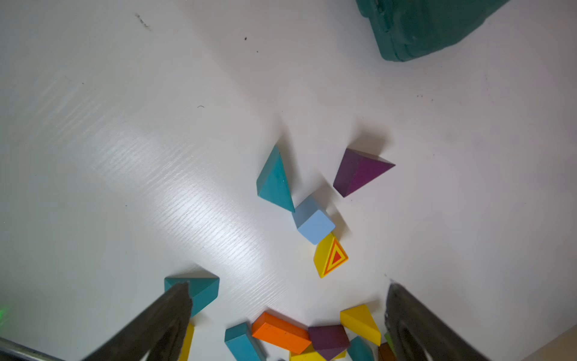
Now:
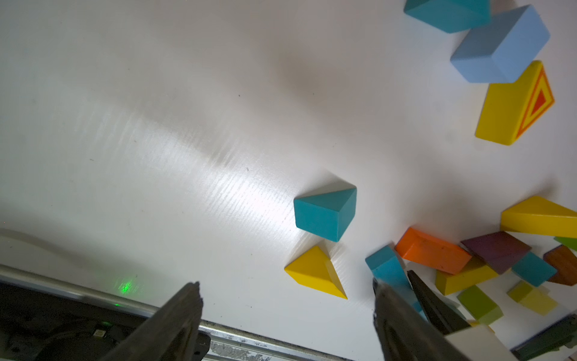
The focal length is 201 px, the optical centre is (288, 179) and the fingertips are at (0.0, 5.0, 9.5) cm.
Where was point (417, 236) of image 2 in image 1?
[267, 320]
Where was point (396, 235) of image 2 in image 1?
[253, 315]
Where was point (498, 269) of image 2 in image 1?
[326, 357]
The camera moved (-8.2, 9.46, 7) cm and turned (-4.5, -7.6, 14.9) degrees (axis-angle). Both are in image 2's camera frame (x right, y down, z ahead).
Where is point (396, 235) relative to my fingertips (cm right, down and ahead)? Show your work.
Match in image 1: (253, 315)
Lens distortion: small
Without the rotation = (253, 315) rotated by (4.5, 7.6, -14.9) degrees = (313, 294)
Parallax in x = 313 - 396 = -83 px
Pixels from centre = 313 - 288 = 25 px
Depth = (focal length * move right - pixels from centre * move ahead) / parallax = (201 * (-8.2) - 25 * 7) / (-83) = (-1648.2 - 175) / (-83) = -1823.2 / (-83) = 22.0 cm
Right of the camera ~ 11.9 cm
Down from the camera ~ 5.6 cm
From the fingertips = (right, down, depth) - fingertips = (11.9, 5.6, 22.0) - (0.0, 5.0, 9.5) = (11.9, 0.6, 12.5) cm
Would closing now pinch that exact spot? no
